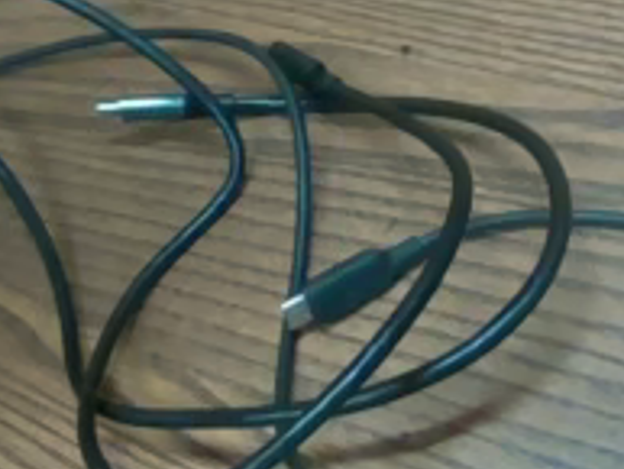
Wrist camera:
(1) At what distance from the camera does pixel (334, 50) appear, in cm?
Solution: About 34.2 centimetres from the camera.
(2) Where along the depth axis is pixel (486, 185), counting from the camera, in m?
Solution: It's 0.297 metres away.
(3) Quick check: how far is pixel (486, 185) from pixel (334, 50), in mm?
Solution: I'd say 76 millimetres.
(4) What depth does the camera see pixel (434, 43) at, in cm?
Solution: I'd estimate 33.2 centimetres.
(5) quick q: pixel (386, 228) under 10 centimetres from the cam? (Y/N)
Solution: N
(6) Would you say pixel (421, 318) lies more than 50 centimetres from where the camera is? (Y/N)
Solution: N
